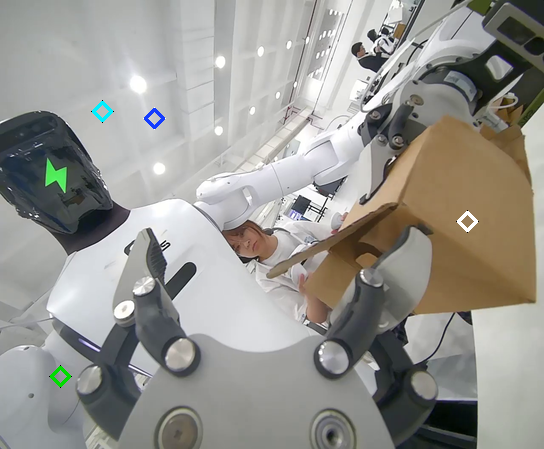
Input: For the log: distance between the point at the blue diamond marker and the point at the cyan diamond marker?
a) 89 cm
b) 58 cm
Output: a
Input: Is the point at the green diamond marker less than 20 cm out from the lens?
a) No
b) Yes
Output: a
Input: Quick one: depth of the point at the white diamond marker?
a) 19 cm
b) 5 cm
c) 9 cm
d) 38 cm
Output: c
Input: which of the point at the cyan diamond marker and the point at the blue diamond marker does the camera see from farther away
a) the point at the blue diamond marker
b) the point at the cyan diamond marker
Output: a
